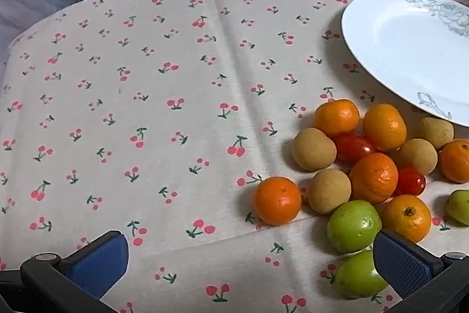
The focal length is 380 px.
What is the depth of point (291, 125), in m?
0.281
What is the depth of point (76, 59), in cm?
33.8
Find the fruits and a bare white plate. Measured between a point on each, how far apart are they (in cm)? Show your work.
Fruits: at (372, 177), depth ≈ 22.5 cm
Bare white plate: at (443, 61), depth ≈ 31.3 cm
Difference across the image ≈ 14.1 cm
Depth difference = 31.3 - 22.5 = 8.8 cm
Total distance = sqrt(difference across the image^2 + depth difference^2) = sqrt(14.1^2 + 8.8^2) = 16.6 cm
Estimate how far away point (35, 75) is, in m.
0.328
